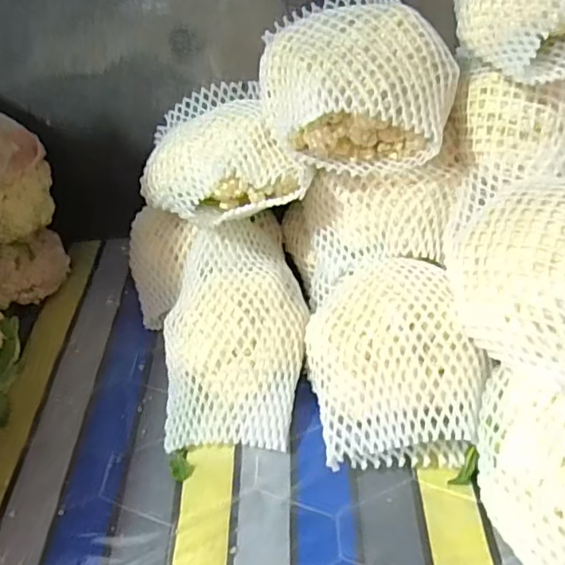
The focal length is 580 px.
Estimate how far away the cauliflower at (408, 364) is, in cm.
58.2
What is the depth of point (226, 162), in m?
0.578
